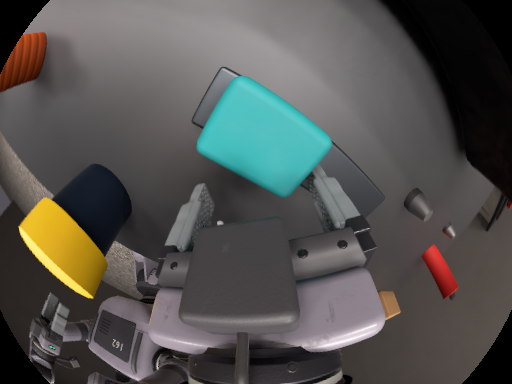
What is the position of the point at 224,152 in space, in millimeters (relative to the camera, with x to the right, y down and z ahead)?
(-20, -25, 104)

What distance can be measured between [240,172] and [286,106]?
5.2 cm

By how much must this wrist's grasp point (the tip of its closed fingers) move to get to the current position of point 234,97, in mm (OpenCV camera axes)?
(-13, -47, -74)

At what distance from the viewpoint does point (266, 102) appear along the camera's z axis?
8.7 centimetres

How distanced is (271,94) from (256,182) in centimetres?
6.0

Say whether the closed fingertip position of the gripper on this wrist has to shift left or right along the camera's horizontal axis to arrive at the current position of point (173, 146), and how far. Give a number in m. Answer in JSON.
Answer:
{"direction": "left", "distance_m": 0.089}

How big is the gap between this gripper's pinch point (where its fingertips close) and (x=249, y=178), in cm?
4.2

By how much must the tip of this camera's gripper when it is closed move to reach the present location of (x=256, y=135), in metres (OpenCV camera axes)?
(-0.001, -0.028, -0.060)

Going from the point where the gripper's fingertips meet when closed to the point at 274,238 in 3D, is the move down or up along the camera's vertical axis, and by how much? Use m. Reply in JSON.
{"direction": "down", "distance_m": 0.020}

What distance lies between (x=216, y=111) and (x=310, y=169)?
0.07 metres

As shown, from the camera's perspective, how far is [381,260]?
0.33 m

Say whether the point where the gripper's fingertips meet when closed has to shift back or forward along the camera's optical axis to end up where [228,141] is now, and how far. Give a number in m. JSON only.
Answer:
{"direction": "back", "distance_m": 0.058}

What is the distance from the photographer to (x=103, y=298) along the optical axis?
2.55 m

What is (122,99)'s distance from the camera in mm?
124

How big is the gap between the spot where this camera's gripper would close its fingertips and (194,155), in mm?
75

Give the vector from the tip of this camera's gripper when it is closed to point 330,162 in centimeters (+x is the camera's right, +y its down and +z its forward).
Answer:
(7.6, -2.5, 0.5)

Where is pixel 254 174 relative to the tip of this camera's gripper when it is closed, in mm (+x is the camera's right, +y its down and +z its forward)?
(-2, -6, -44)

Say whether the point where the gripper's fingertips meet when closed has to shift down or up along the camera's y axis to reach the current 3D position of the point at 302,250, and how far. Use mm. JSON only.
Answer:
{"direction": "down", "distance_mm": 30}

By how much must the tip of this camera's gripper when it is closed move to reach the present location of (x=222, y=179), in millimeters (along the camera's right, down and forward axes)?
(-39, -8, 29)

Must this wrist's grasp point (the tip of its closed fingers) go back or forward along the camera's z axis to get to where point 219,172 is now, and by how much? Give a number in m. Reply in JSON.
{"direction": "forward", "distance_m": 0.024}
